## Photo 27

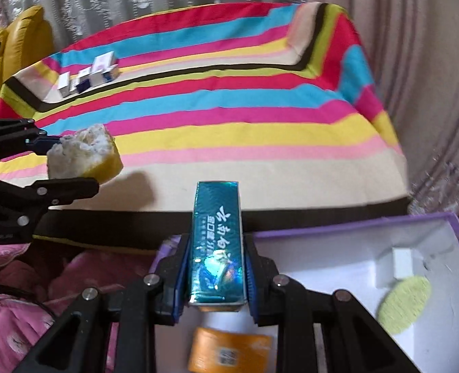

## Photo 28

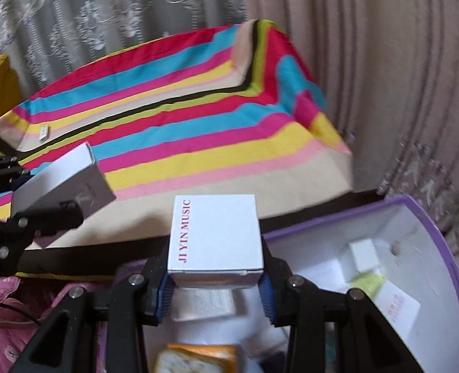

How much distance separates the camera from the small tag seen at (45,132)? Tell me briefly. Depth: 0.459 m.
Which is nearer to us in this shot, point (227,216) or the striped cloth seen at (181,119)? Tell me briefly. Point (227,216) is closer to the camera.
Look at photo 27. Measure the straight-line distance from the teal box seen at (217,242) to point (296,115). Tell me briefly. Straight line: 0.227 m.
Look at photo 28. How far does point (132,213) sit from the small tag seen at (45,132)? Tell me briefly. Just about 0.574 m.
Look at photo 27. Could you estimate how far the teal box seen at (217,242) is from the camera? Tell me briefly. It's 0.095 m away.
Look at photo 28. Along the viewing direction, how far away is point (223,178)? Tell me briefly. I'd say 0.237 m.
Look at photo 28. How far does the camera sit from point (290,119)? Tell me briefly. The camera is 0.283 m from point (290,119).
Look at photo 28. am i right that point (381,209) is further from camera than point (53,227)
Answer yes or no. yes
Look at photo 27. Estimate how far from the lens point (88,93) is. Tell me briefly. Around 0.415 m.
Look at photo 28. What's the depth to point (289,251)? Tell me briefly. About 0.192 m.
